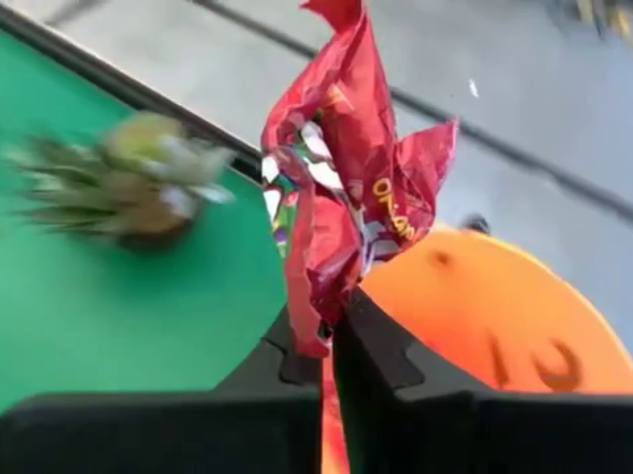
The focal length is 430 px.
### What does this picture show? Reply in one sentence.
A dark gripper holds a crumpled red wrapper above an orange round object, with a green surface and a blurry spiky-leaved item to the left.

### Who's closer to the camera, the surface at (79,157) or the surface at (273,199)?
surface at (273,199)

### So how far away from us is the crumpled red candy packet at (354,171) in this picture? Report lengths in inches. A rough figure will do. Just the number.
4

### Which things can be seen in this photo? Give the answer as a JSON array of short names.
["crumpled red wrapper", "black gripper", "orange round object", "green surface", "blurry item with spiky green leaves", "grey floor"]

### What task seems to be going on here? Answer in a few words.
Picking up or moving a crumpled wrapper

